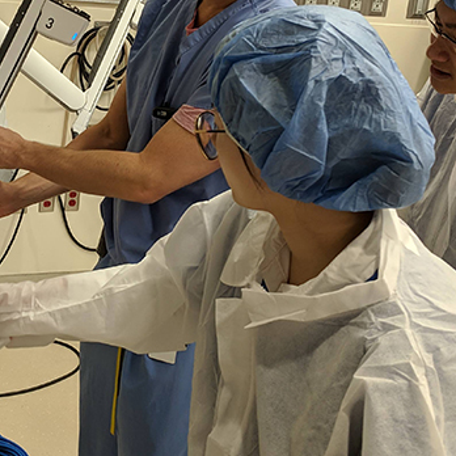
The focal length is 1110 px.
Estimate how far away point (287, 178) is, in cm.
132.2
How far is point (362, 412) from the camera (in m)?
1.289
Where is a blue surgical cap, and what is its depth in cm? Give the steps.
Location: (324, 109)
Opposite edges: (235, 30), (421, 195)
Span in the image = √((421 − 235)² + (195 − 30)²) = 249 px
Actual span ≈ 29.8 cm
Depth = focal length × actual span / span in the image = 1110 × 29.8 / 249 = 132.8 cm
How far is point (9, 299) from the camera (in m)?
1.616
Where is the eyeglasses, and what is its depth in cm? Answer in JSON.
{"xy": [450, 38], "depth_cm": 173.8}
